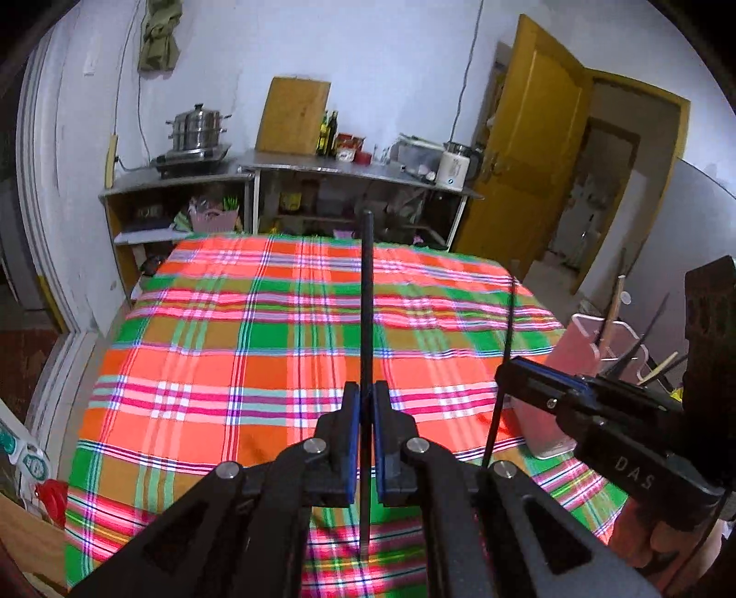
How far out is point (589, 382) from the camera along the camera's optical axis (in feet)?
0.39

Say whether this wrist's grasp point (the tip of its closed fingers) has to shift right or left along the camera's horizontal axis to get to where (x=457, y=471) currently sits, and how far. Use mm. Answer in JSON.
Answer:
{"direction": "right", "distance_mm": 26}

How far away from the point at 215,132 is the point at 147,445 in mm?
1278

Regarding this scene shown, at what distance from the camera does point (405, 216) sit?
1.60 metres

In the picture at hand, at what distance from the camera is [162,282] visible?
353 millimetres

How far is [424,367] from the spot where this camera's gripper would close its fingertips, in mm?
214

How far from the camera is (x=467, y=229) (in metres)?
1.51

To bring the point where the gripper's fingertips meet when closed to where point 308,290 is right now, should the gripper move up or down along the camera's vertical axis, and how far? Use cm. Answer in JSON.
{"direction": "up", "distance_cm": 7.1}

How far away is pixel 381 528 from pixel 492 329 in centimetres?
33.4

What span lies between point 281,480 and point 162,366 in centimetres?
26.9

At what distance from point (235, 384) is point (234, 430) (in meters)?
0.05

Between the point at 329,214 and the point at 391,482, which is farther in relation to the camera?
the point at 329,214

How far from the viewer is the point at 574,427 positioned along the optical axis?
9.2 centimetres

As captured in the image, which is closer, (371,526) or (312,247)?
(371,526)

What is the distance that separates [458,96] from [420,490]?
6.324 feet

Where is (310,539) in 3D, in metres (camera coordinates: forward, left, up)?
(0.168, 0.041, -0.173)

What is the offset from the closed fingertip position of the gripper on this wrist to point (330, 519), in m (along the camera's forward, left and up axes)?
(0.054, 0.026, -0.128)

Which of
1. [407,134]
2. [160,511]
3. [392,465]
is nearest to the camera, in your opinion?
[392,465]

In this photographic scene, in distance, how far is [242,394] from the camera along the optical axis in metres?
0.25

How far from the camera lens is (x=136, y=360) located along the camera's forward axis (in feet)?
0.79

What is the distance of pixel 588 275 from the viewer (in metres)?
2.35

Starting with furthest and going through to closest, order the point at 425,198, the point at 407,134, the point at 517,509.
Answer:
the point at 425,198
the point at 407,134
the point at 517,509

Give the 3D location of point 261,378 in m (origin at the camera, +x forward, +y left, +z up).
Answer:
(0.272, 0.104, -0.063)

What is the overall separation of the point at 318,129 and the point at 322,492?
154.3 cm

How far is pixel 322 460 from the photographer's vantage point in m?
0.08

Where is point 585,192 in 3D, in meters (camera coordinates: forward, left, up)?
(2.576, -2.893, 1.623)
